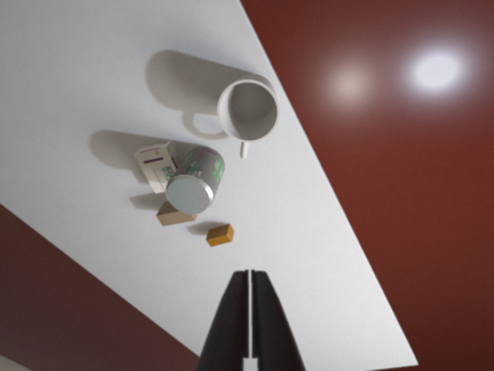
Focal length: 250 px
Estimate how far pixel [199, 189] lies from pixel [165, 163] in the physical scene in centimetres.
11.8 centimetres
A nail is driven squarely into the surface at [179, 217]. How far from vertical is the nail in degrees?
0°
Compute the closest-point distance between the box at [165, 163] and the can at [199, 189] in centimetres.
0.9 centimetres
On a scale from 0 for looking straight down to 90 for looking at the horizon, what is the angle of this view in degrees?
33°
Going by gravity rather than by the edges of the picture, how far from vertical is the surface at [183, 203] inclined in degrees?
90°
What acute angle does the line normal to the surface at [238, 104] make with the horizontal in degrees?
89°
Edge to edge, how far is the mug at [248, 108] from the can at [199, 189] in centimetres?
4.7 centimetres
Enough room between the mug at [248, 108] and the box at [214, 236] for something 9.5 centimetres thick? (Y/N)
Y
